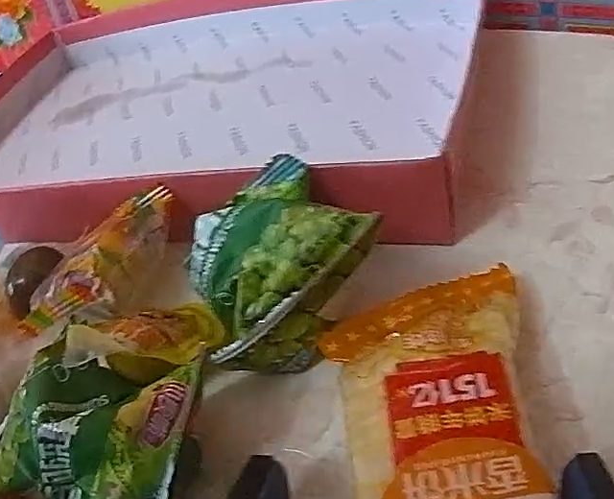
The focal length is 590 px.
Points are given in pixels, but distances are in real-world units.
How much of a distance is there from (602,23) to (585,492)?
0.867 feet

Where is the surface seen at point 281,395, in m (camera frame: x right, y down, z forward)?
(-0.007, 0.037, 0.147)

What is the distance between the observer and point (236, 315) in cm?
14.5

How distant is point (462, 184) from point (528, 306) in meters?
0.058

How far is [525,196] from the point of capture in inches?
7.09

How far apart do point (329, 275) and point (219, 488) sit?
0.057m

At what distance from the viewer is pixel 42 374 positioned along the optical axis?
0.127 m

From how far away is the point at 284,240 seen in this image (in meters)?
0.142

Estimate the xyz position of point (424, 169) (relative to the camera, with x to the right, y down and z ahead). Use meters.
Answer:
(0.031, -0.022, 0.155)

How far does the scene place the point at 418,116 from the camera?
0.731 feet

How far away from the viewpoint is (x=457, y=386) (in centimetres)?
11.3

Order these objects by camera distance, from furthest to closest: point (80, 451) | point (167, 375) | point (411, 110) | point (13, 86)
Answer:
point (13, 86) > point (411, 110) > point (167, 375) > point (80, 451)

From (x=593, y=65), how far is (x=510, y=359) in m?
0.179

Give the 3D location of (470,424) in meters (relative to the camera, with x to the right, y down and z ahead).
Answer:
(0.031, 0.033, 0.105)

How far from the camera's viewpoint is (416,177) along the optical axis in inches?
6.18

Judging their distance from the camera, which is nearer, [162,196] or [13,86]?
[162,196]

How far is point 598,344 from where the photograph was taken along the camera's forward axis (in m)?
0.133

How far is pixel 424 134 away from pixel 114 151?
0.143 meters

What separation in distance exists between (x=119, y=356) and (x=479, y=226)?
4.34 inches

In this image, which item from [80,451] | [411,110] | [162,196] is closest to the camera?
[80,451]

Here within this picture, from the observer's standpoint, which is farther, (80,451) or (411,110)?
(411,110)

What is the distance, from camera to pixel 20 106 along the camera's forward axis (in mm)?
337
